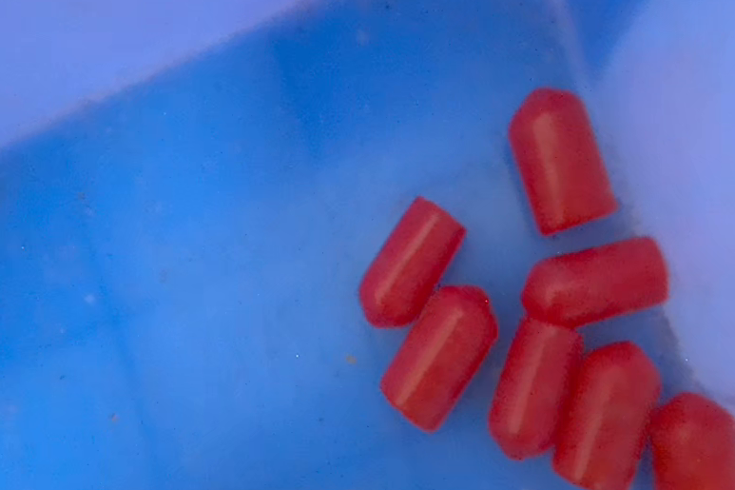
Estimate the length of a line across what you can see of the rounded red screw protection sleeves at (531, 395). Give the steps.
True size ≈ 1.9 cm
Endpoints: (513, 457), (553, 324)
Size in pixels = √((553 - 513)² + (457 - 324)²) = 139 px
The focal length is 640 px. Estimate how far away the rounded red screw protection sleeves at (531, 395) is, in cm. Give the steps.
Distance = focal length · true size / size in pixels = 640 · 1.9 / 139 = 8.7 cm
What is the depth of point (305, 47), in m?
0.106
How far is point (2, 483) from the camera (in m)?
0.115
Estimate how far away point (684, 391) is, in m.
0.092
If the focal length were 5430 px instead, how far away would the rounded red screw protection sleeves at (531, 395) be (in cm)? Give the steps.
Distance = focal length · true size / size in pixels = 5430 · 1.9 / 139 = 74.2 cm
